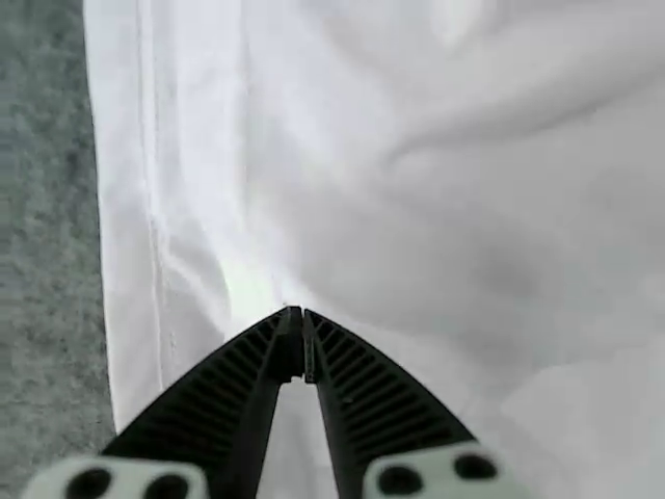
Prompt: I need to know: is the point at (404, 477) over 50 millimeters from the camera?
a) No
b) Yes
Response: b

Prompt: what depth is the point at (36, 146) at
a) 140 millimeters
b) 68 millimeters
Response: a

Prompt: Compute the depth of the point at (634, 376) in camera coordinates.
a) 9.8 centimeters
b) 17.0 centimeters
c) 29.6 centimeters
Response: b

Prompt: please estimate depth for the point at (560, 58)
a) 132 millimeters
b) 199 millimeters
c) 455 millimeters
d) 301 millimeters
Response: a

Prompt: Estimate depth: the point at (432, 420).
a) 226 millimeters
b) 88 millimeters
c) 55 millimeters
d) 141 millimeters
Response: b

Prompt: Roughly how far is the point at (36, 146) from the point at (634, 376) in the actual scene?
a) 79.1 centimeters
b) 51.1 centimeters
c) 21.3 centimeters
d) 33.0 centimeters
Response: c

